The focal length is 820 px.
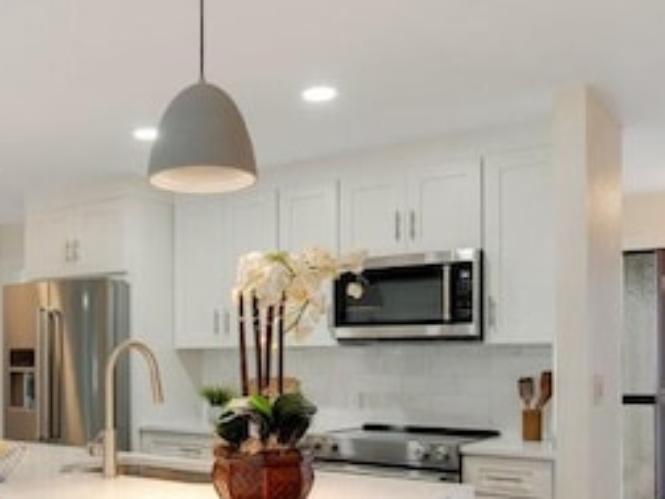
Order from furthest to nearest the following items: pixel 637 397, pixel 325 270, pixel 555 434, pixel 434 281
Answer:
pixel 637 397 > pixel 434 281 > pixel 555 434 > pixel 325 270

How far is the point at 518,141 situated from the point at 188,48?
1.77m

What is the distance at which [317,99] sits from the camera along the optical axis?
3598 mm

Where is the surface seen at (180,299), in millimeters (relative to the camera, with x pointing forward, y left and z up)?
(4987, 940, -307)

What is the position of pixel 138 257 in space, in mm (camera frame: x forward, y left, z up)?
(4828, 1164, -44)

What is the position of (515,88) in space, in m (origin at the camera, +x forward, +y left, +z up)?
(3.64, -0.70, 0.62)

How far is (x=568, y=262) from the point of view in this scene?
3620 millimetres

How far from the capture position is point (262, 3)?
8.83 feet

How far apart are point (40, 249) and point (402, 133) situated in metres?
2.50

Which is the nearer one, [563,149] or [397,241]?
[563,149]

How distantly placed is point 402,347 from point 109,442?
102 inches

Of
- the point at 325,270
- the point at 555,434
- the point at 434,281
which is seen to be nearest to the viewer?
the point at 325,270

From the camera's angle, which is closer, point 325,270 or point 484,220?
point 325,270

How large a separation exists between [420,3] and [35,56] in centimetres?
135

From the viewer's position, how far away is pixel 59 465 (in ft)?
8.72

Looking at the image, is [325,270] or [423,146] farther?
[423,146]

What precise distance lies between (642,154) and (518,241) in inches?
45.4

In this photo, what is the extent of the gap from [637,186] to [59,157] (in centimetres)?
356

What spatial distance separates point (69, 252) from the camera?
16.7ft

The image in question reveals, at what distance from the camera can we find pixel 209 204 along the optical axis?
492 cm

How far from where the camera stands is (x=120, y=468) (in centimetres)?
261

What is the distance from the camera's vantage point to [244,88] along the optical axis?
135 inches

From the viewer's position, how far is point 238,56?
3.10 metres
